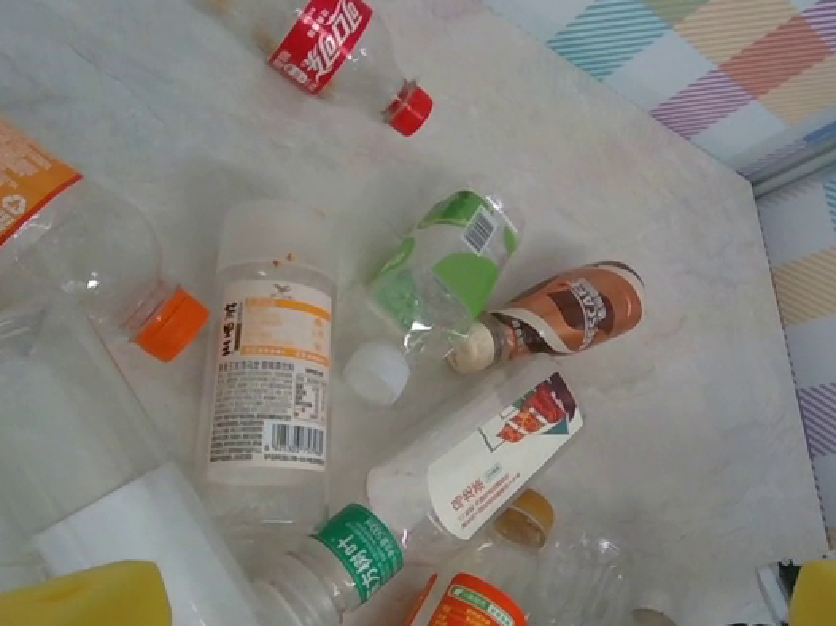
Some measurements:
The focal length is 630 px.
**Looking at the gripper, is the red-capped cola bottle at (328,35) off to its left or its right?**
Left, that's it.

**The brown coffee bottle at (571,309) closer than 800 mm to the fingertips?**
yes

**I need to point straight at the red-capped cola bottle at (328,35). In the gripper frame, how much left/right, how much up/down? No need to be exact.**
Move the gripper 8 cm left and 8 cm up.

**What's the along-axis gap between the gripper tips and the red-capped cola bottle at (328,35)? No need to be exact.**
31 cm forward.

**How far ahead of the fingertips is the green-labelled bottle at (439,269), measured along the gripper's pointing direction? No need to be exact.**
26 cm.

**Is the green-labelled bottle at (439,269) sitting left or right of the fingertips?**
It's left for the green-labelled bottle at (439,269).

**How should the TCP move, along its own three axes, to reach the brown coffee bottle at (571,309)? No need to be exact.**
Measured from the fingertips in the gripper's own frame, the brown coffee bottle at (571,309) lies 7 cm right, 8 cm down and 32 cm forward.

